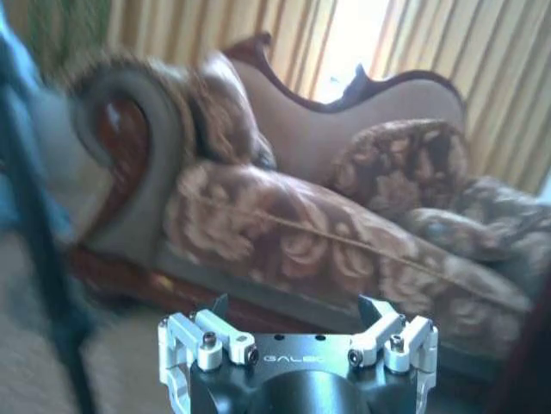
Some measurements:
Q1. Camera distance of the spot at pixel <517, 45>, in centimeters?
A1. ~230.2 centimeters

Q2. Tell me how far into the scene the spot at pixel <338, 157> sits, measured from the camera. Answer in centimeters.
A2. ~148.7 centimeters

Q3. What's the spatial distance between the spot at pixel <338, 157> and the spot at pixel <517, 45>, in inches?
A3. ~79.2 inches

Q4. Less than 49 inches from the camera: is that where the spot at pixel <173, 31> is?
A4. No

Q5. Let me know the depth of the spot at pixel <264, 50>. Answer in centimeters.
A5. ~164.2 centimeters

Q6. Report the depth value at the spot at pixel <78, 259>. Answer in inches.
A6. ~33.5 inches

